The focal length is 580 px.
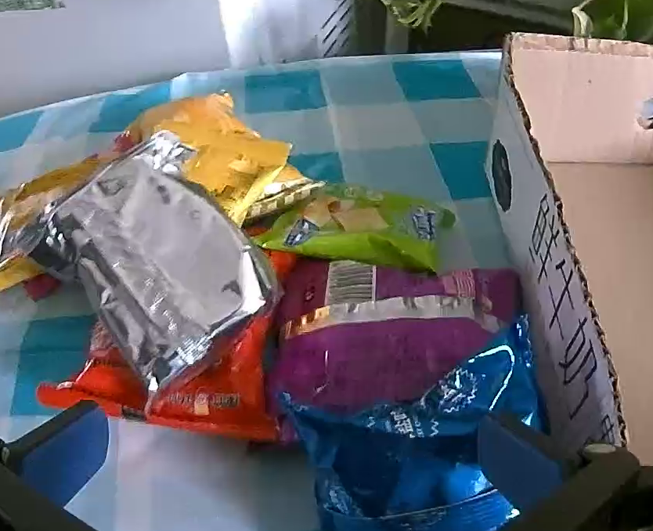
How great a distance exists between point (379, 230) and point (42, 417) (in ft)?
0.552

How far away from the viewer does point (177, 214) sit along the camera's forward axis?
0.198 meters

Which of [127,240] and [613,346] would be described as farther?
[613,346]

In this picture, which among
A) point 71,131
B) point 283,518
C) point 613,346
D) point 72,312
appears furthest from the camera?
point 71,131

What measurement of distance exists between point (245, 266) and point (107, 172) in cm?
6.3

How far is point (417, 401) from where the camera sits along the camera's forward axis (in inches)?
6.88

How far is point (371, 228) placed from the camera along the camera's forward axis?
265mm

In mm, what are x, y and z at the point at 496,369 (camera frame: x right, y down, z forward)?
(53, 32, 176)

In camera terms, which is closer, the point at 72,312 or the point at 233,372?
the point at 233,372

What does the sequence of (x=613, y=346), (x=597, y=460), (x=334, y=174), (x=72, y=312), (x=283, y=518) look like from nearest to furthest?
(x=597, y=460) → (x=283, y=518) → (x=613, y=346) → (x=72, y=312) → (x=334, y=174)

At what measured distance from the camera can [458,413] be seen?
16.5cm

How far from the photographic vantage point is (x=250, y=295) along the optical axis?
0.638 ft

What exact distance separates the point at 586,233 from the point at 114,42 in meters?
0.377

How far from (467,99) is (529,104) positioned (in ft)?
0.372

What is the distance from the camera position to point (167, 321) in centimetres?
18.9

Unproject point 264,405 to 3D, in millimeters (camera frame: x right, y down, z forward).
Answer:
(-22, 50, 203)

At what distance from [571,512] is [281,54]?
18.38 inches

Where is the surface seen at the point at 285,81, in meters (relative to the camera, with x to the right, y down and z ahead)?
(-0.029, -0.133, 0.408)

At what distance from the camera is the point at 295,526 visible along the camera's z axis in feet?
0.632

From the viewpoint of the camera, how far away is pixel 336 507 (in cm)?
16.9

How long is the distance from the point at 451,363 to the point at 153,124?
20.7cm

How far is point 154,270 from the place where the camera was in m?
0.193
